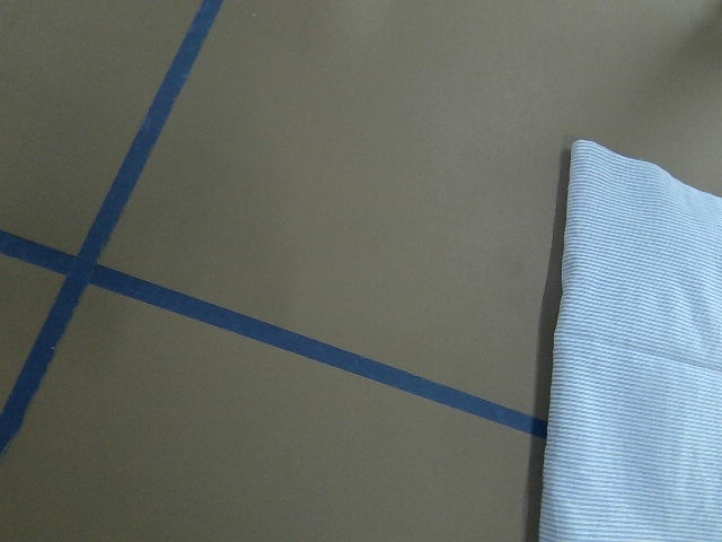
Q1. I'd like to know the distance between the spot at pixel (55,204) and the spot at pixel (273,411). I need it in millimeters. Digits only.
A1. 144

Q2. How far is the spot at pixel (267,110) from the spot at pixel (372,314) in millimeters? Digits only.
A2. 127

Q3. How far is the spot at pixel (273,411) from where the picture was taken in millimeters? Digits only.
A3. 261

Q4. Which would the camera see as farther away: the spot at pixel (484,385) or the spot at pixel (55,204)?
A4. spot at pixel (484,385)

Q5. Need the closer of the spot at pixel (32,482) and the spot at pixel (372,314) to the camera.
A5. spot at pixel (32,482)

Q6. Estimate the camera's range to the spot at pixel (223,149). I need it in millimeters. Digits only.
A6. 279

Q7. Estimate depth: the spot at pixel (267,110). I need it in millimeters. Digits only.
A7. 291

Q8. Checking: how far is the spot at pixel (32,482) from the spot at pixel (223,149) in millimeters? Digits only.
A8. 179

